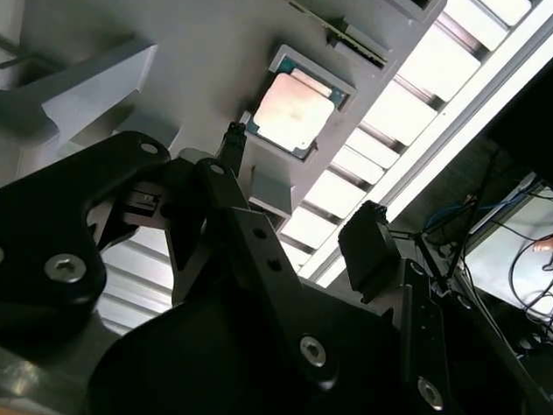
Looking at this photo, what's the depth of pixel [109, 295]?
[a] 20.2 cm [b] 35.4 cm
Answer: b
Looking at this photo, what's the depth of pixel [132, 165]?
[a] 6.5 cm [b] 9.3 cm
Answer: b
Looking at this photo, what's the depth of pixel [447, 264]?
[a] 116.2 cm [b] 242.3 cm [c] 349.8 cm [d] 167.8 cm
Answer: a
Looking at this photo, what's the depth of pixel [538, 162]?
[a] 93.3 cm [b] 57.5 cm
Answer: a
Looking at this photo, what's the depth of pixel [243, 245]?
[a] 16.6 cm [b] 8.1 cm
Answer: b
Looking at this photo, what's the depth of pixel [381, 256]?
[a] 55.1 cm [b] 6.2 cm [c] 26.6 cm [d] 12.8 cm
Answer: d
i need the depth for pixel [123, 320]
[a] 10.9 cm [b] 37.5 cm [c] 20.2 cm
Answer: b
